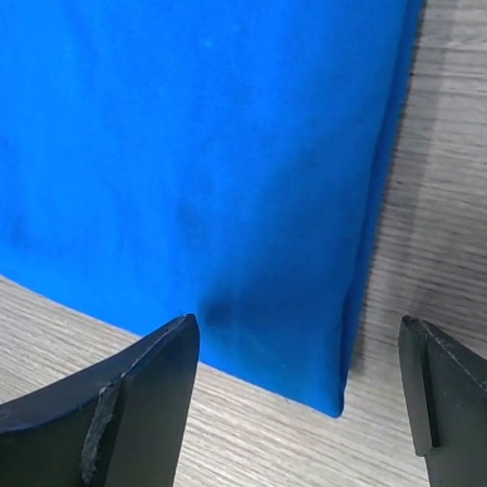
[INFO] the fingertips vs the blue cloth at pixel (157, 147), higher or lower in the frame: lower
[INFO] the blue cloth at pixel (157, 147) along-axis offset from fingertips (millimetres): 61
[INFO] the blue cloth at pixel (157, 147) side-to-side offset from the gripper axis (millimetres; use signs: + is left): 50
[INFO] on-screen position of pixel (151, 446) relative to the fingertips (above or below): below
